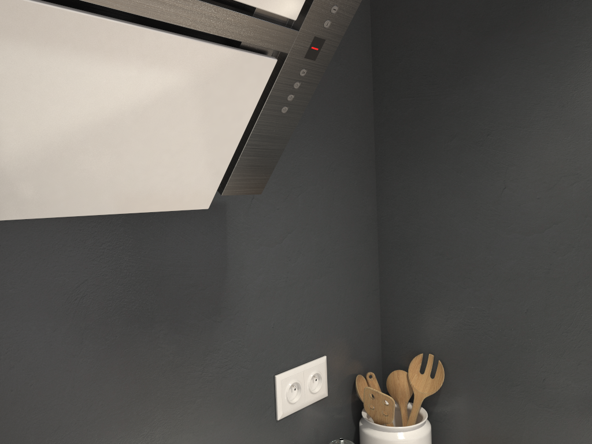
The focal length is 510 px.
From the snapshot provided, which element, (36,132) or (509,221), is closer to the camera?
(36,132)

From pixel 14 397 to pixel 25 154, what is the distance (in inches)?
12.2

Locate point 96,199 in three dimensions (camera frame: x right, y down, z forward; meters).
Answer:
(-0.24, -0.03, 0.61)

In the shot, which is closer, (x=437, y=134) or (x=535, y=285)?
(x=535, y=285)

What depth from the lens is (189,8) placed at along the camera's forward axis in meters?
0.52

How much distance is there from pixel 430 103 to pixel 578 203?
1.16ft

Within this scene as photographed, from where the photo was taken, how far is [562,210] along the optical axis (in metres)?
0.92

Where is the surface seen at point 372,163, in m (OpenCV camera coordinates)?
(0.17, -0.13, 1.18)

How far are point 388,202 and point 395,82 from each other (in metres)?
0.27

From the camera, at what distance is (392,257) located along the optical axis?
1172mm

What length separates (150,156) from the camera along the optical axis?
614mm

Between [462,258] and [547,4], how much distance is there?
1.63ft

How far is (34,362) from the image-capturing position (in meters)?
0.64

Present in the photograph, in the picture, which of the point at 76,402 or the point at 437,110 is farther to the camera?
the point at 437,110

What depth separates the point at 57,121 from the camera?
51 cm

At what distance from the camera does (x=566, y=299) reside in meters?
0.93

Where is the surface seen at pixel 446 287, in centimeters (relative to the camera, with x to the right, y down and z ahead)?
(32, 14, 109)

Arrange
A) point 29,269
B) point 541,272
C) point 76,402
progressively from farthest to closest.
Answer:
point 541,272 > point 76,402 > point 29,269

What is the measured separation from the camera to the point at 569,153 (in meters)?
0.91

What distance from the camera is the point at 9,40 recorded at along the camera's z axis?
0.43 meters

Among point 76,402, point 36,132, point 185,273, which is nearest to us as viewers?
point 36,132

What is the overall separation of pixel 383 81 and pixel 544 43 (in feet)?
1.13

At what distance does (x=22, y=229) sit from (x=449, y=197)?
31.2 inches
